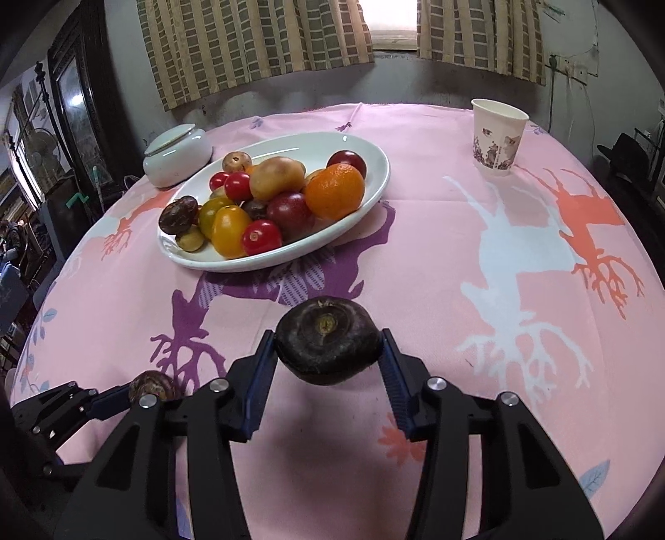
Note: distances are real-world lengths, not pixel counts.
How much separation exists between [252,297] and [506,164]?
0.31 m

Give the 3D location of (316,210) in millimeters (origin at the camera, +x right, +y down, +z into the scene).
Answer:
(-9, -44, 181)

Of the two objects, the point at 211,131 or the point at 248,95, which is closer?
the point at 211,131

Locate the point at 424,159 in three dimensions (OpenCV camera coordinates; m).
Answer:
(0.119, -0.139, 0.282)

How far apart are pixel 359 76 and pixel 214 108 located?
0.64 metres

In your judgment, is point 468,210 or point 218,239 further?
point 468,210

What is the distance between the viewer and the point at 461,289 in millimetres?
162

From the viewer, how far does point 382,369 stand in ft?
0.35

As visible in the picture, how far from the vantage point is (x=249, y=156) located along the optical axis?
1.017 ft

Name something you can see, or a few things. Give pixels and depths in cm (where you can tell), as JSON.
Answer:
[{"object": "paper cup", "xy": [498, 139], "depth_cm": 21.0}, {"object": "pink patterned cloth", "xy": [520, 270], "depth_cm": 15.9}, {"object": "plate", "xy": [374, 183]}]

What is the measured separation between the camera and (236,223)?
187 mm

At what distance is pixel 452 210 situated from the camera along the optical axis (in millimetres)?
217

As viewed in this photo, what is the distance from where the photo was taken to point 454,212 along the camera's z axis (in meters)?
0.21

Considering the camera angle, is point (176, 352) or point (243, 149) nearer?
point (176, 352)

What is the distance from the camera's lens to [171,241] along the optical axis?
218mm

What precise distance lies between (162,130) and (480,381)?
4.992ft

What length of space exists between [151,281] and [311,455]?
222 mm

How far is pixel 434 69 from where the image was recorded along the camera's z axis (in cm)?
63.9
